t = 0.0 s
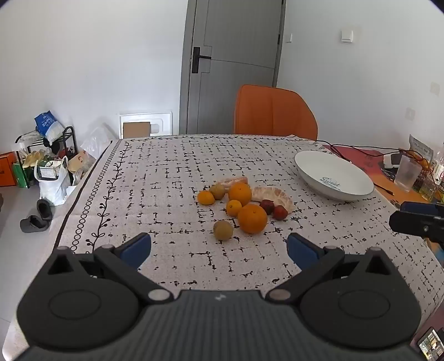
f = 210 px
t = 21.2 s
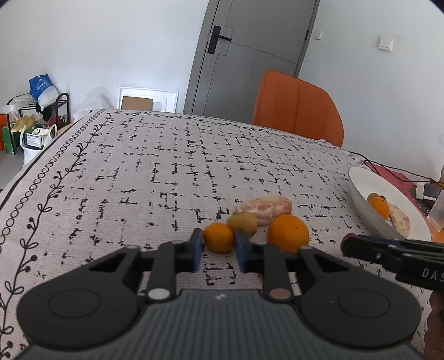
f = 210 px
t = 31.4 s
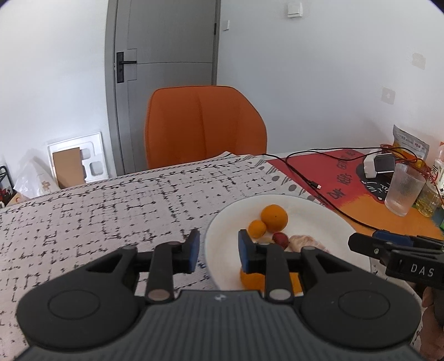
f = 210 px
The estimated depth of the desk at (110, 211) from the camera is 29.9 cm.
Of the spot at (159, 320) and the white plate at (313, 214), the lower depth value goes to the spot at (159, 320).
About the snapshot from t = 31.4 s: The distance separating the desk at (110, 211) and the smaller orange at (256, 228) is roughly 22.7 cm.
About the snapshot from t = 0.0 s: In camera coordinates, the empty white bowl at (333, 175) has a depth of 46.3 cm.
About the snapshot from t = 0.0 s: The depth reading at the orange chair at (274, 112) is 93.7 cm.
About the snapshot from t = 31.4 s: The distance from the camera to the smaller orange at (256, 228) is 25.2 cm.
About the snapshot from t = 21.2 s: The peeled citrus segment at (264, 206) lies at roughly 19.8 cm from the camera.
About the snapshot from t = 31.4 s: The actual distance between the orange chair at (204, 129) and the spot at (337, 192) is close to 50.6 cm.
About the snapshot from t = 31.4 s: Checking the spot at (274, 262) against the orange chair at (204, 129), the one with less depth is the spot at (274, 262).
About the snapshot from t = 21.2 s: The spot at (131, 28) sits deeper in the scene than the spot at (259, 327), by 103.3 cm.
